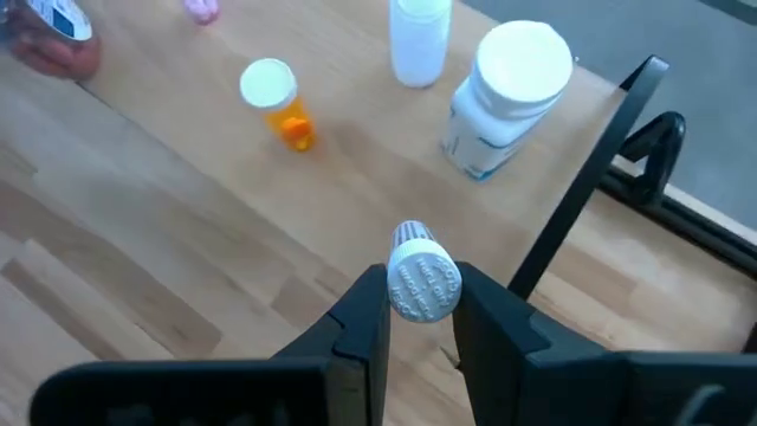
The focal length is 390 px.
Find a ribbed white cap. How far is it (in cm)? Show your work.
Location: (422, 281)
Endpoints: (387, 271), (459, 271)
Size in the image = 459 - 387 = 72 px
Actual size ≈ 1.8 cm
Distance = focal length · actual size / size in the image = 390 · 1.8 / 72 = 9.8 cm
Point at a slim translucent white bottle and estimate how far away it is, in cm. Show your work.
Location: (420, 42)
Endpoints: (389, 43), (447, 43)
Size in the image = 447 - 389 = 58 px
Actual size ≈ 3.3 cm
Distance = focal length · actual size / size in the image = 390 · 3.3 / 58 = 22.2 cm
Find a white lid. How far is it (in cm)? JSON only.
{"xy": [509, 95], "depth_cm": 15.5}
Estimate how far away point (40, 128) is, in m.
0.416
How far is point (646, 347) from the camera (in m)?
0.348
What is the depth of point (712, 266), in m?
0.360
